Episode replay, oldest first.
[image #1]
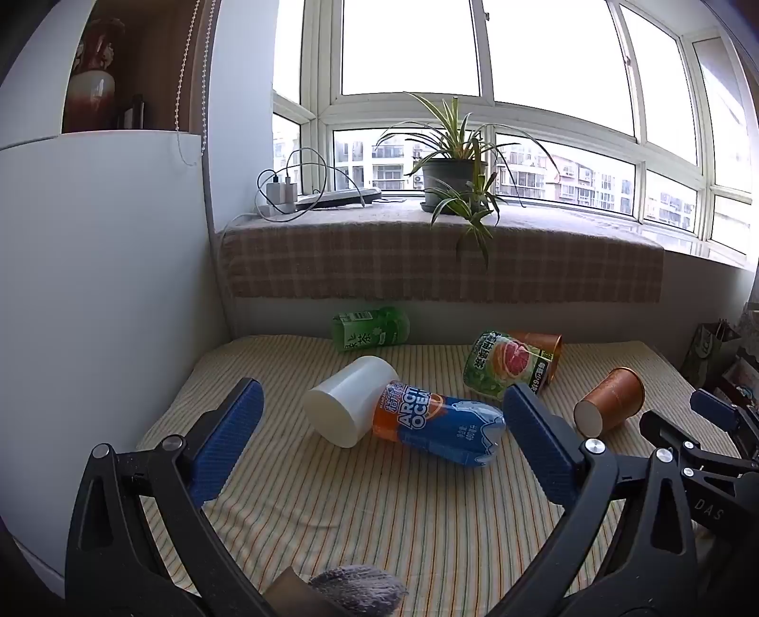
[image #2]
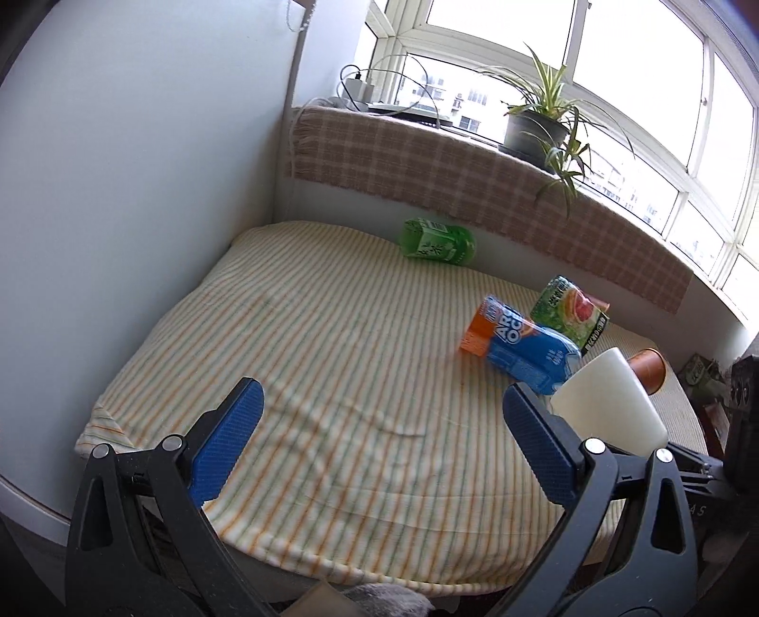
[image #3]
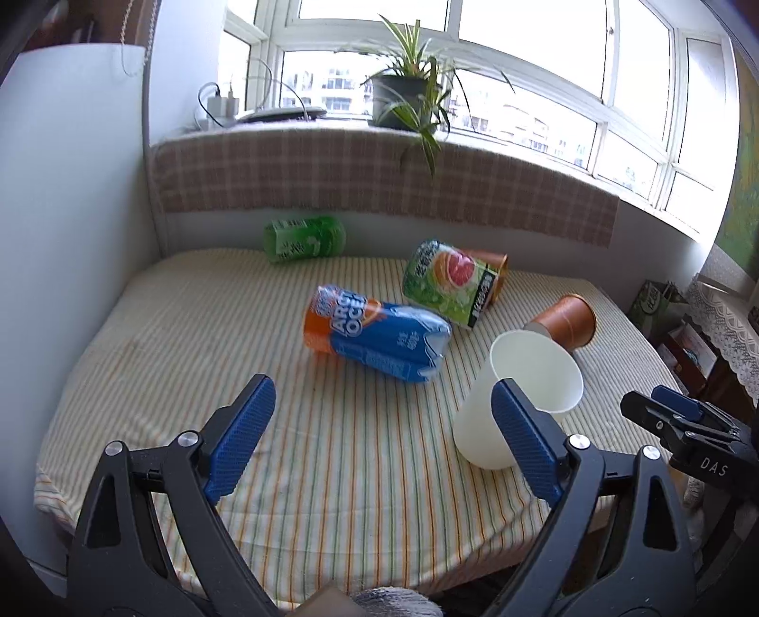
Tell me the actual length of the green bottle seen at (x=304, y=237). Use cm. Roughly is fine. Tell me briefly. Probably 13cm.
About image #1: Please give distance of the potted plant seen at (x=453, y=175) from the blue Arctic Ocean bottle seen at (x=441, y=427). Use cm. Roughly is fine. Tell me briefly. Roughly 46cm in a straight line.
